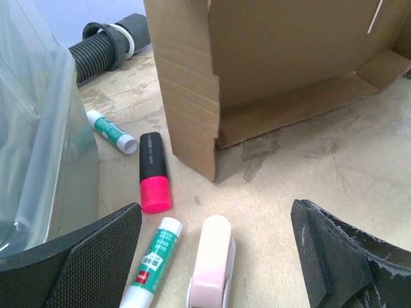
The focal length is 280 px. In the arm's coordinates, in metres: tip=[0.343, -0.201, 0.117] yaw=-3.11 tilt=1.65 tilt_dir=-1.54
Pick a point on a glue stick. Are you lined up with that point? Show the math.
Glue stick: pixel (152, 264)
Going straight down, the gripper lands at: (226, 264)
Gap right in the image: about -0.057 m
Gap up in the image: about 0.008 m
Image right, in the arm's axes = (cos(yaw), sin(yaw)) = (cos(-3.11), sin(-3.11)) = (-1.000, -0.032)
Image up, in the arm's axes = (-sin(yaw), cos(yaw)) = (0.032, -1.000)
Move = gap right * image right + gap up * image up = -0.057 * (-1.000, -0.032) + 0.008 * (0.032, -1.000) = (0.057, -0.006) m
Goal = tip + move = (0.343, -0.201) + (0.057, -0.006) = (0.400, -0.207) m
Length of the move = sqrt(0.057^2 + (-0.006)^2) = 0.057 m
Lined up (within 0.02 m)? 0.057 >= 0.02, so no
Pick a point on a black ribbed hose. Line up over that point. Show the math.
Black ribbed hose: pixel (107, 43)
Going straight down, the gripper lands at: (226, 264)
Gap right in the image: about -0.183 m
Gap up in the image: about 0.330 m
Image right, in the arm's axes = (cos(yaw), sin(yaw)) = (cos(-3.11), sin(-3.11)) = (-1.000, -0.032)
Image up, in the arm's axes = (-sin(yaw), cos(yaw)) = (0.032, -1.000)
Move = gap right * image right + gap up * image up = -0.183 * (-1.000, -0.032) + 0.330 * (0.032, -1.000) = (0.194, -0.324) m
Goal = tip + move = (0.343, -0.201) + (0.194, -0.324) = (0.537, -0.525) m
Length of the move = sqrt(0.194^2 + (-0.324)^2) = 0.378 m
Lined up already (within 0.02 m)? 0.378 >= 0.02, so no
